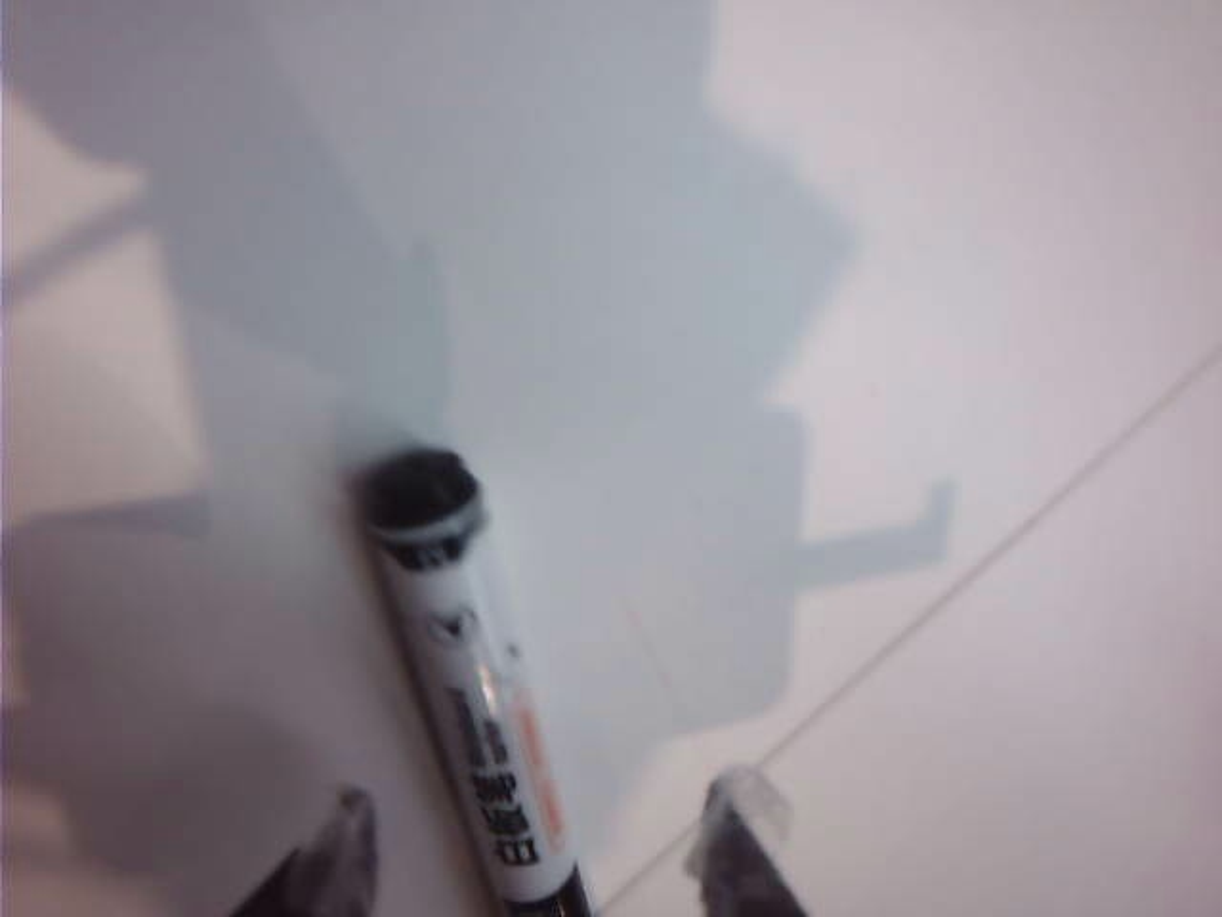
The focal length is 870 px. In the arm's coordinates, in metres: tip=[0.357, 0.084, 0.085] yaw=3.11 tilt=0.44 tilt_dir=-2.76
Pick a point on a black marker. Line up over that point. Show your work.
Black marker: at (426, 516)
Going straight down, the gripper lands at: (463, 617)
Error right in the picture ≈ -0.004 m
Error up in the picture ≈ 0.018 m
Picture right, in the arm's axes = (cos(yaw), sin(yaw)) = (cos(3.11), sin(3.11)) = (-1.000, 0.032)
Picture up, in the arm's axes = (-sin(yaw), cos(yaw)) = (-0.032, -1.000)
Move = error right × picture right + error up × picture up = -0.004 × (-1.000, 0.032) + 0.018 × (-0.032, -1.000) = (0.003, -0.018) m
Target = tip + move = (0.357, 0.084) + (0.003, -0.018) = (0.360, 0.066) m
Length of the move = √(0.003² + (-0.018)²) = 0.018 m
Lined up already (within 0.02 m)? 0.018 < 0.02, so yes
